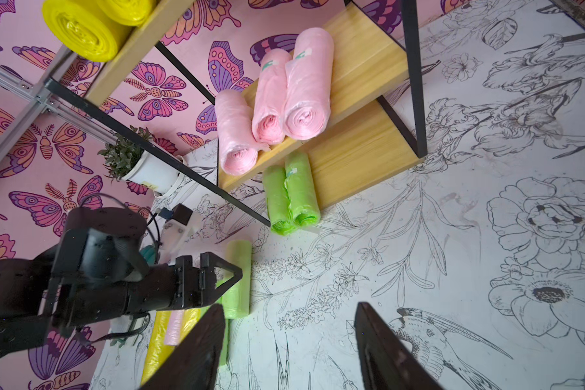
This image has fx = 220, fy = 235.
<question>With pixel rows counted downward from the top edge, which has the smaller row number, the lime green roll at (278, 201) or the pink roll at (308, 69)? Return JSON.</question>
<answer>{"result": "the pink roll"}</answer>
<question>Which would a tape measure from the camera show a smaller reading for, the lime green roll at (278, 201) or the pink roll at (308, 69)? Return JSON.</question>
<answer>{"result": "the pink roll"}</answer>
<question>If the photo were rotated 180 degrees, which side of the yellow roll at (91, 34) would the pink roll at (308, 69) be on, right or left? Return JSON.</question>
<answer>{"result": "left"}</answer>
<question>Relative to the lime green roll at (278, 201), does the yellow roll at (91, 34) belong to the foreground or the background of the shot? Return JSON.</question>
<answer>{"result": "the foreground"}</answer>
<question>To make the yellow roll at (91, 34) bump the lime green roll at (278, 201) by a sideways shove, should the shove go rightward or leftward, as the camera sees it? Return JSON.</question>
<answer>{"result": "rightward"}</answer>
